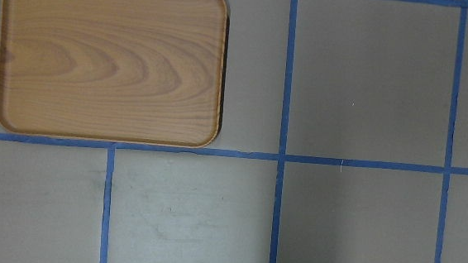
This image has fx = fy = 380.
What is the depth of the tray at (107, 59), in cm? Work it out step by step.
Physical size ≈ 30.9 cm
Opposite edges: (0, 51), (222, 68)
Size in the image = √((222 − 0)² + (68 − 51)²) = 223 px
Distance = focal length × physical size / size in the image = 380 × 30.9 / 223 = 52.7 cm
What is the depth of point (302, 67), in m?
0.54
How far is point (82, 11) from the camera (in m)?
0.53
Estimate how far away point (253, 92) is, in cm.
54.2
